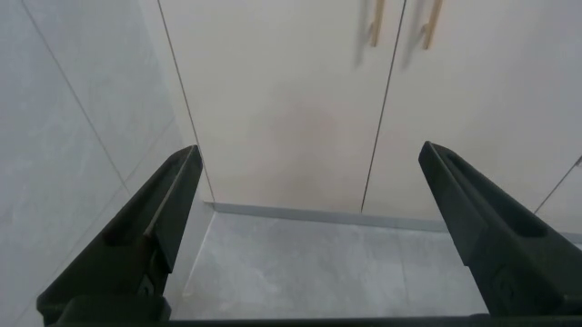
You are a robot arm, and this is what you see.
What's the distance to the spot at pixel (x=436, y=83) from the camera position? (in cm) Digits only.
53.1
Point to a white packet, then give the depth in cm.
Not in frame.
